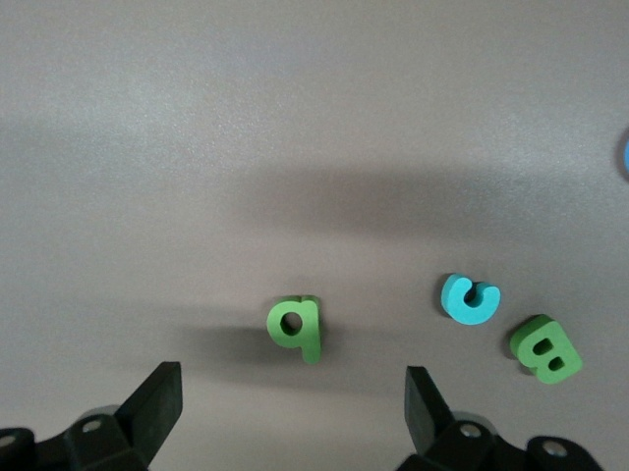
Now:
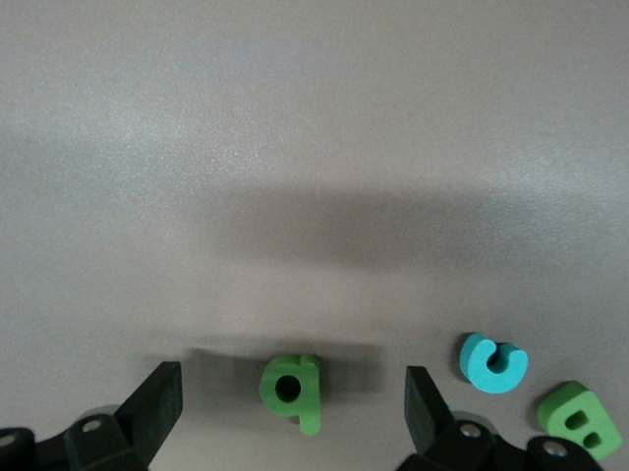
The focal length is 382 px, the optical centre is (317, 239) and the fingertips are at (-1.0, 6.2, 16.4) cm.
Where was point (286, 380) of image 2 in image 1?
[289, 316]
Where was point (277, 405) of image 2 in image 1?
[282, 338]
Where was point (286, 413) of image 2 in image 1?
[290, 345]
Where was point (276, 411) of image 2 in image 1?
[281, 343]
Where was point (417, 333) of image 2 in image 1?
[404, 275]
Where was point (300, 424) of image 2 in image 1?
[302, 354]
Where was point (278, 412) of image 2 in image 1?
[283, 344]
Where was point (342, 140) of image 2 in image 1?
[340, 126]
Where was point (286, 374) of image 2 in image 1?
[289, 311]
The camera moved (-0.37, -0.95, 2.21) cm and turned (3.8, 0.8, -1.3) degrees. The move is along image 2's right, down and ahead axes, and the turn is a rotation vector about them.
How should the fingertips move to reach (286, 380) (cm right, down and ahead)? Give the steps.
Same point in image 1: (289, 316)
Lens distortion: small
Corrected for the turn = (289, 316) rotated by (-3.8, -0.8, 1.3) degrees = (281, 342)
Parallax in y = 342 - 380 = -38 px
Pixels from centre = 342 - 239 = 103 px
Depth = (focal length × move down - pixels from centre × move ahead) / parallax = (382 × (-0.95) - 103 × 2.21) / (-38) = (-362.9 - 227.63) / (-38) = -590.53 / (-38) = 15.5 cm
Right of the camera = (x - centre x) × depth / focal length = (286 - 317) × 15.5 / 382 = -1.3 cm
Down from the camera = (y - centre y) × depth / focal length = (380 - 239) × 15.5 / 382 = 5.7 cm
From the fingertips = (right, down, depth) - fingertips = (-1.3, 5.7, 15.5) - (-1.0, 6.2, 16.4) = (-0.3, -0.5, -0.9) cm
Would closing now pinch that exact spot? yes
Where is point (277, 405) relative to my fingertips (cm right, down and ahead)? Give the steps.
Same point in image 1: (282, 338)
Lens distortion: small
Corrected for the turn = (282, 338) rotated by (-3.8, -0.8, 1.3) degrees = (273, 365)
Parallax in y = 365 - 405 = -40 px
Pixels from centre = 365 - 239 = 126 px
Depth = (focal length × move down - pixels from centre × move ahead) / parallax = (382 × (-0.95) - 126 × 2.21) / (-40) = (-362.9 - 278.46) / (-40) = -641.36 / (-40) = 16.0 cm
Right of the camera = (x - centre x) × depth / focal length = (277 - 317) × 16.0 / 382 = -1.7 cm
Down from the camera = (y - centre y) × depth / focal length = (405 - 239) × 16.0 / 382 = 7.0 cm
From the fingertips = (right, down, depth) - fingertips = (-1.7, 7.0, 16.0) - (-1.0, 6.2, 16.4) = (-0.7, 0.8, -0.4) cm
Would closing now pinch that exact spot? yes
